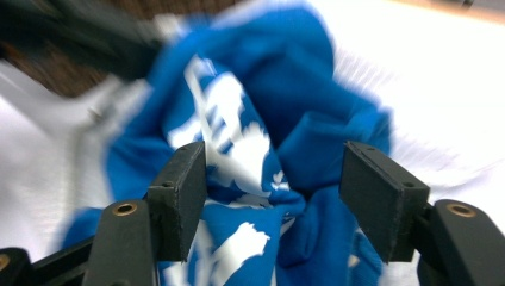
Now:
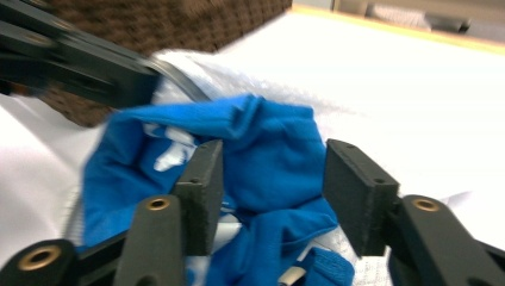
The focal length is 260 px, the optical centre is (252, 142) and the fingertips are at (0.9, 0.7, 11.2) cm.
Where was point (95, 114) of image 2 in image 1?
[78, 85]
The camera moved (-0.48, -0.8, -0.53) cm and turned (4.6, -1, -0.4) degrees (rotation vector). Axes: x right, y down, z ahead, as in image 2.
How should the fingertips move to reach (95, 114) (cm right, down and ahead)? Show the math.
Match in image 1: (78, 85)
Lens distortion: small
With the camera's turn undone = (78, 85) rotated by (-4.6, 1, 0.4) degrees = (87, 106)
Parallax in x = 87 - 95 = -8 px, too small to triangulate
Depth by eye ≈ 24.2 cm
Right of the camera = (x - centre x) × depth / focal length = (95 - 252) × 24.2 / 260 = -14.6 cm
Down from the camera = (y - centre y) × depth / focal length = (114 - 142) × 24.2 / 260 = -2.6 cm
Offset = (right, down, depth) - fingertips = (-14.6, -2.6, 24.2) - (0.9, 0.7, 11.2) = (-15.5, -3.3, 13.0) cm
If I closed now, would that point be between the fingertips? no
